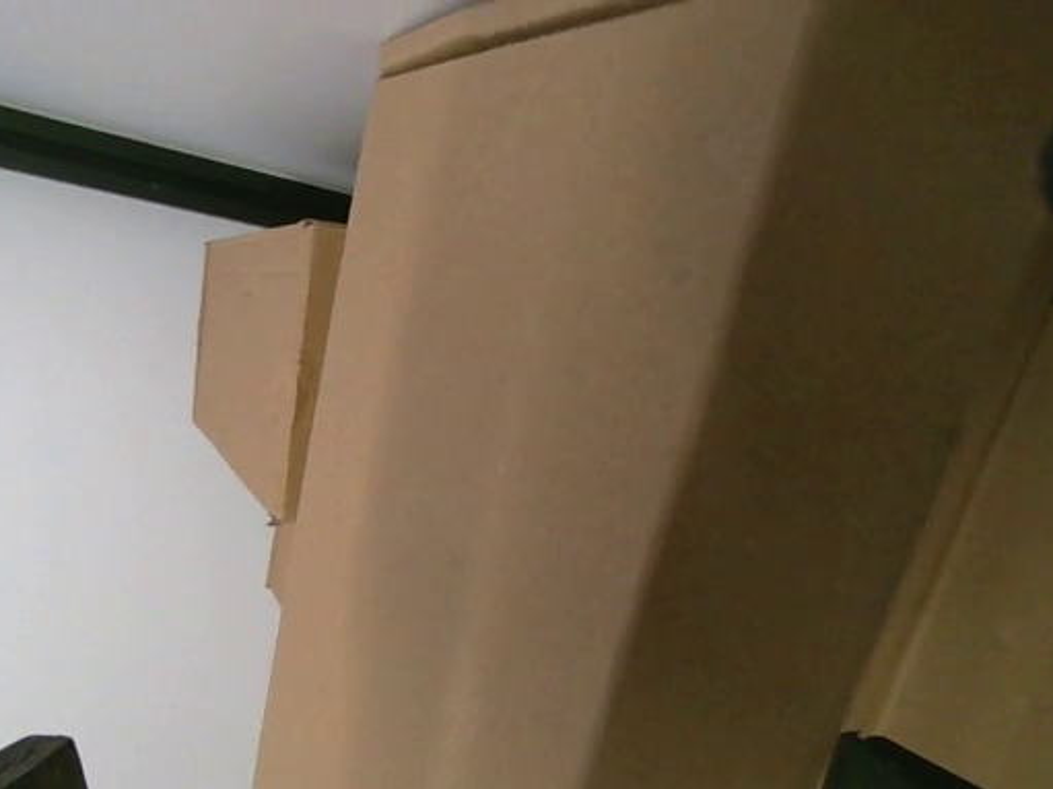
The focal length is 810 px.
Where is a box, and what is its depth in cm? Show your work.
Position in the image: (268, 283)
Edge pixels: (236, 470), (278, 229)
Span in the image = √((278 − 236)² + (470 − 229)²) = 245 px
True span ≈ 9.1 cm
Depth = focal length × true span / span in the image = 810 × 9.1 / 245 = 30.1 cm
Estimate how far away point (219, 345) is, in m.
0.350
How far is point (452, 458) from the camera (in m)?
0.141
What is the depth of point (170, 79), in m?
0.254
